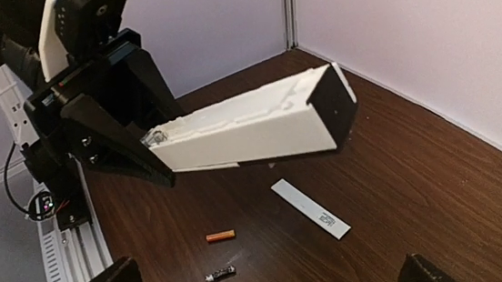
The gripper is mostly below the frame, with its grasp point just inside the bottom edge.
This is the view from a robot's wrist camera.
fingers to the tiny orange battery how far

37.5 cm

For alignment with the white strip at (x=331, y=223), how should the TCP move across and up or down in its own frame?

9.7 cm right, 24.4 cm down

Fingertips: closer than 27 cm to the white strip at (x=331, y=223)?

no

